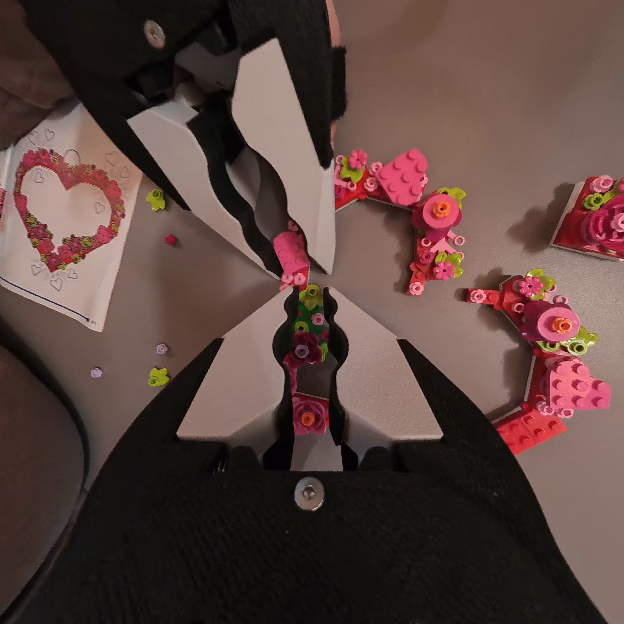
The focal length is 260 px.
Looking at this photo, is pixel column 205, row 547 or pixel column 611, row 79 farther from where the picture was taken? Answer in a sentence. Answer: Out of pixel column 205, row 547 and pixel column 611, row 79, the one further from the camera is pixel column 611, row 79.
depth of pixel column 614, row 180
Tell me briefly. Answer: The depth at pixel column 614, row 180 is 12.3 centimeters.
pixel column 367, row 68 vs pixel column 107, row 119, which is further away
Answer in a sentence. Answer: Ranking pixel column 367, row 68 and pixel column 107, row 119 by depth, the farther comes out as pixel column 367, row 68.
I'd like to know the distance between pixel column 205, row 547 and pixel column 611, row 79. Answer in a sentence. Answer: The estimated distance from pixel column 611, row 79 to pixel column 205, row 547 is 24.0 centimeters.
